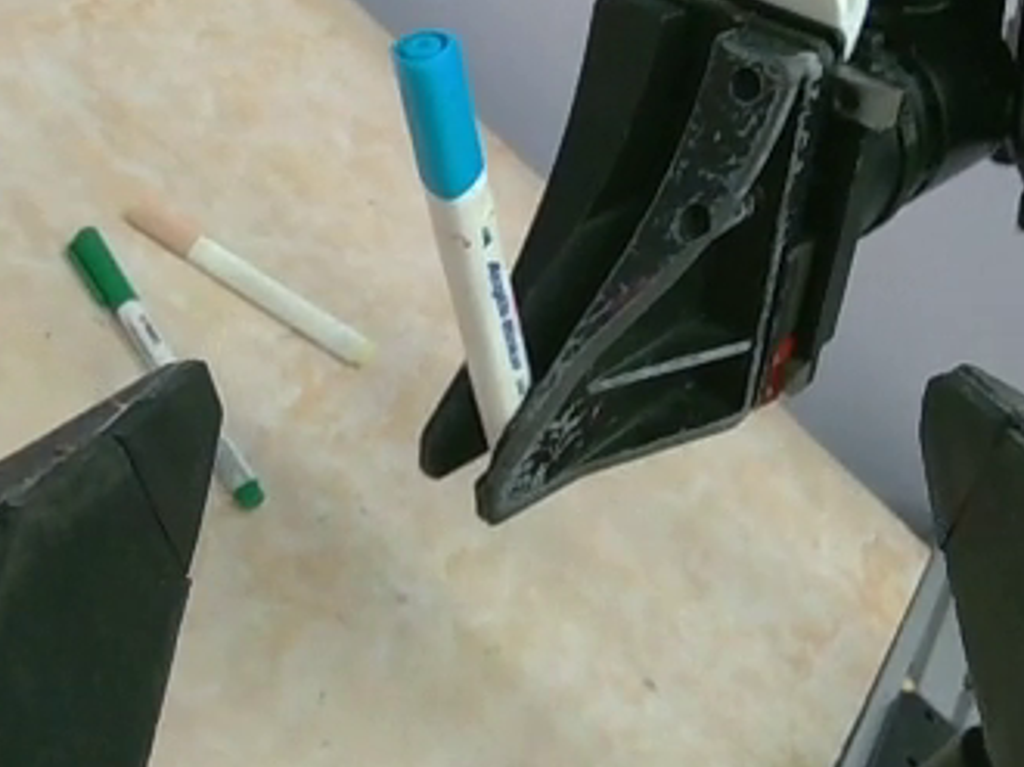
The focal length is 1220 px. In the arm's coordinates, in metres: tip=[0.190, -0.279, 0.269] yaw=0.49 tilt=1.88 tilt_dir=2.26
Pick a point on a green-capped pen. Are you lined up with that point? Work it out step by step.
Green-capped pen: at (91, 253)
Spot straight below the gripper: below the image
Offset right in the image ≈ -0.090 m
Offset up in the image ≈ 0.302 m
Image right, in the arm's axes = (cos(yaw), sin(yaw)) = (cos(0.49), sin(0.49)) = (0.882, 0.471)
Image up, in the arm's axes = (-sin(yaw), cos(yaw)) = (-0.471, 0.882)
Move = offset right * image right + offset up * image up = -0.090 * (0.882, 0.471) + 0.302 * (-0.471, 0.882) = (-0.222, 0.224) m
New position = tip + move = (0.190, -0.279) + (-0.222, 0.224) = (-0.032, -0.055) m
Distance to move = sqrt((-0.222)^2 + 0.224^2) = 0.315 m
Lined up (within 0.02 m)? 0.315 >= 0.02, so no
